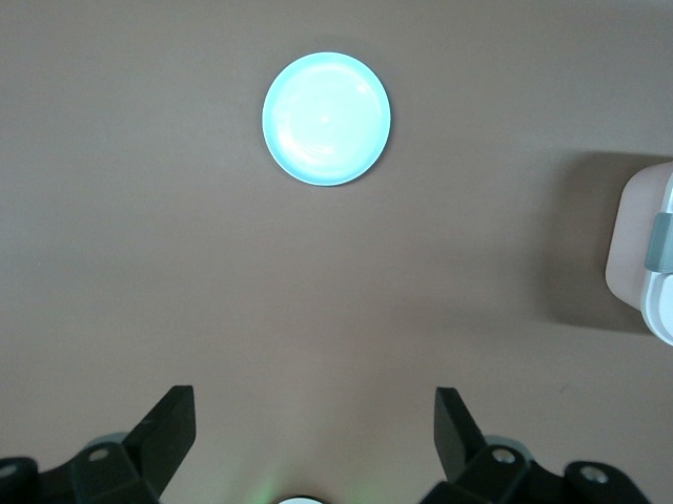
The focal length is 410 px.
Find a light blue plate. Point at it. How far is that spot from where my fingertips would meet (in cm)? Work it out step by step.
Where the fingertips would meet: at (314, 410), depth ~ 16.4 cm
Light blue plate: at (326, 114), depth ~ 59.2 cm
Forward = object depth - fingertip depth = 59.2 - 16.4 = 42.8 cm
Right of the fingertips ~ -0.9 cm
Down from the fingertips ~ -26.8 cm
Total distance = sqrt(forward**2 + right**2 + down**2) = sqrt(42.8**2 + (-0.9)**2 + (-26.8)**2) = 50.5 cm
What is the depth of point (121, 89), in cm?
61.8
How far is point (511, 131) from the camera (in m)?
0.576
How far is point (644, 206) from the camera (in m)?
0.499
